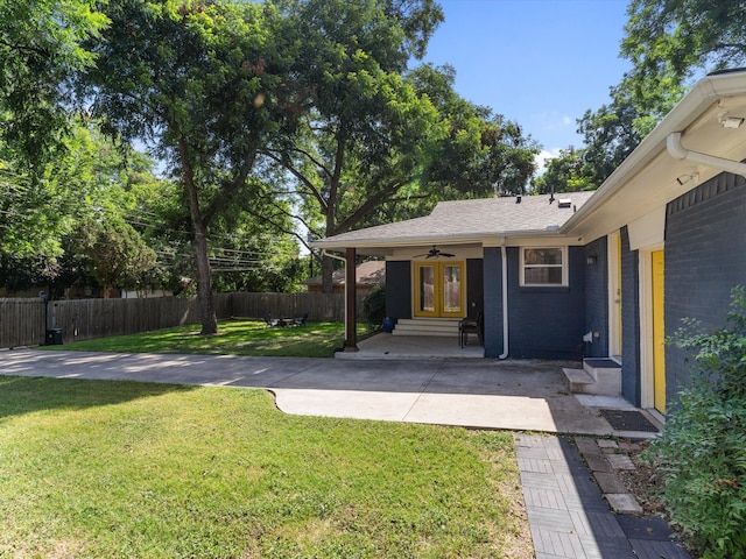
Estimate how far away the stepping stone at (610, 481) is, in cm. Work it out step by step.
Edges: (593, 472), (628, 492)
Actual span: about 33.1 cm
Span in pixels = sqrt((628 - 593)^2 + (492 - 472)^2) = 40 px
Focal length: about 440 px
Depth = focal length * actual span / span in pixels = 440 * 33.1 / 40 = 364.1 cm
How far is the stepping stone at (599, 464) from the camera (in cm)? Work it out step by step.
Edges: (583, 455), (612, 470)
Actual span: about 30.0 cm
Span in pixels = sqrt((612 - 583)^2 + (470 - 455)^2) = 33 px
Depth = focal length * actual span / span in pixels = 440 * 30.0 / 33 = 400.0 cm
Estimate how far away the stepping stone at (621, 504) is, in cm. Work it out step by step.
Edges: (605, 495), (642, 512)
Actual span: about 31.1 cm
Span in pixels = sqrt((642 - 605)^2 + (512 - 495)^2) = 41 px
Depth = focal length * actual span / span in pixels = 440 * 31.1 / 41 = 333.8 cm
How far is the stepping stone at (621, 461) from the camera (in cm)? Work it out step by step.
Edges: (606, 455), (635, 468)
Actual span: about 30.0 cm
Span in pixels = sqrt((635 - 606)^2 + (468 - 455)^2) = 32 px
Depth = focal length * actual span / span in pixels = 440 * 30.0 / 32 = 412.5 cm
